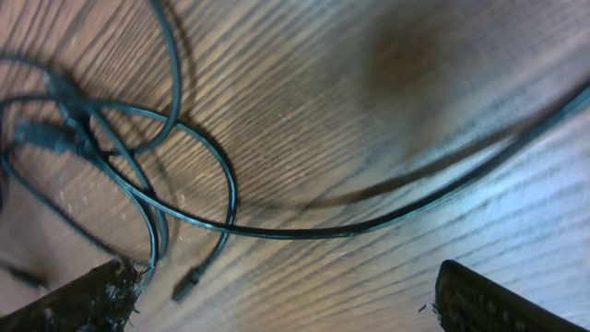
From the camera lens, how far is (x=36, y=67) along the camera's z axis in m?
0.156

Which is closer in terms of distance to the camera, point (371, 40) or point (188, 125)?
point (371, 40)

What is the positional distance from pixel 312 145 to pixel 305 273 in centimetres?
8.2

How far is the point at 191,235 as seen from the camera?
0.608 feet

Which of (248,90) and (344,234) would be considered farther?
(344,234)

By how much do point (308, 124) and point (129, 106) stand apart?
9.2cm

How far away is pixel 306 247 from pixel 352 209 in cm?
3.7

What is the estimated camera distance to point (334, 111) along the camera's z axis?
0.125 m

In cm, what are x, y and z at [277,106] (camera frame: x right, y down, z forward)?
(-0.6, -2.5, 13.1)

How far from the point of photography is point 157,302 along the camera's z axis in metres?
0.233

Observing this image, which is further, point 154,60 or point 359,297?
point 359,297

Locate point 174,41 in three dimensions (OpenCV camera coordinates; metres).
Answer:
(-0.051, -0.053, 0.129)

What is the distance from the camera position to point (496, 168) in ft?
0.389

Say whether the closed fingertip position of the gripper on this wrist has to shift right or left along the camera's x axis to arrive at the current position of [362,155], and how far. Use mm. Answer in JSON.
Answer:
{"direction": "right", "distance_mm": 31}

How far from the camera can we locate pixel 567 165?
4.38 inches

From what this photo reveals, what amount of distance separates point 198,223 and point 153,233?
44mm

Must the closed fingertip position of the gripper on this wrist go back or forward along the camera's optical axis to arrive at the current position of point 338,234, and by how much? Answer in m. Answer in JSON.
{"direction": "forward", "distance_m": 0.057}

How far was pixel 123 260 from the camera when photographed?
21.9cm

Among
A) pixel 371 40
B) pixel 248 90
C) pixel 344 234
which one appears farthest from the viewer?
pixel 344 234

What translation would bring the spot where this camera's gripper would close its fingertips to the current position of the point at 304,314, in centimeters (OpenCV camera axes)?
(0.8, 6.1, 9.7)

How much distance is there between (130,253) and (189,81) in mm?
143

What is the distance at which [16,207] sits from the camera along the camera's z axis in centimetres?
22.3

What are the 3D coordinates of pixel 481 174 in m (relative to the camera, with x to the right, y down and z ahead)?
(0.077, 0.004, 0.121)

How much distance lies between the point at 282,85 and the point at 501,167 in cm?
9.4

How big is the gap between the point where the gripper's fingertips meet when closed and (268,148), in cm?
6.4

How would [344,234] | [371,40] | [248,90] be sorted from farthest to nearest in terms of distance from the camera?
[344,234]
[248,90]
[371,40]

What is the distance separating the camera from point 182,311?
0.753 ft
